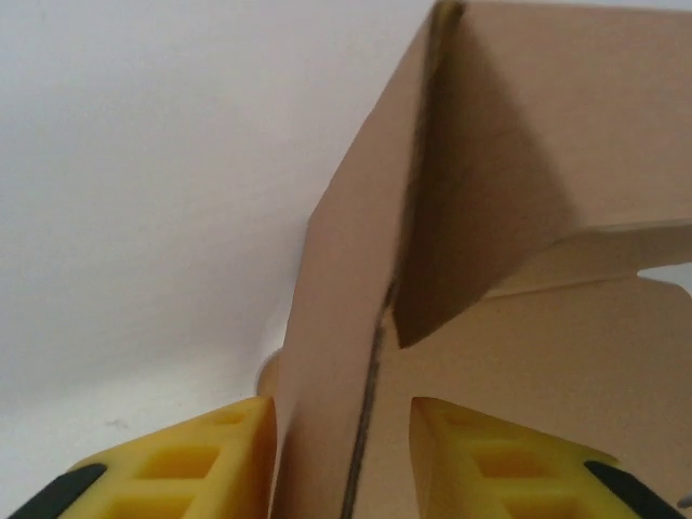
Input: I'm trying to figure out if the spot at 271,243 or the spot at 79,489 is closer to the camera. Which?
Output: the spot at 79,489
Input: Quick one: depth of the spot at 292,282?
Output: roughly 15.0 cm
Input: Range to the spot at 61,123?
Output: roughly 13.4 cm
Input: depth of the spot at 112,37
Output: roughly 14.0 cm
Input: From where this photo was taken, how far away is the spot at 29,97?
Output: roughly 13.3 cm
